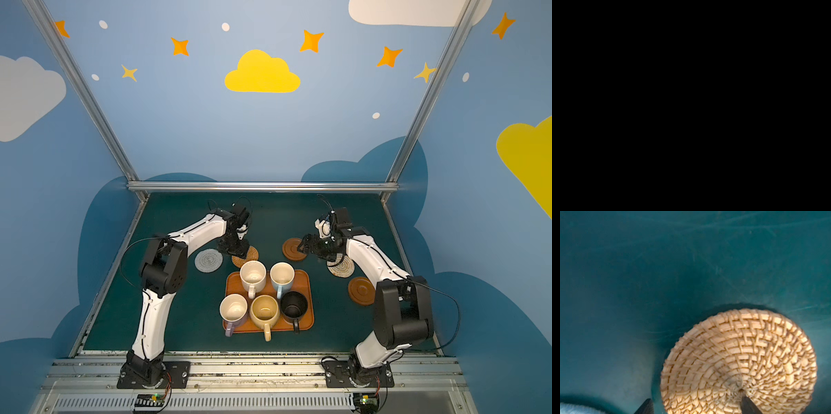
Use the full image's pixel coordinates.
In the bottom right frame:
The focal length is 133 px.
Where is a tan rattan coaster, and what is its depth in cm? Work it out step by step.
Location: (746, 357)
Opposite edges: (661, 371), (816, 371)
Span in the image = 816 - 661 = 155 px
True span ≈ 10.3 cm
Distance from the camera = focal length * true span / span in the image = 133 * 10.3 / 155 = 8.8 cm
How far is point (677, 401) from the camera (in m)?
0.093
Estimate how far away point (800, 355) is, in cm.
8.6
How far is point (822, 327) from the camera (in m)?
0.082
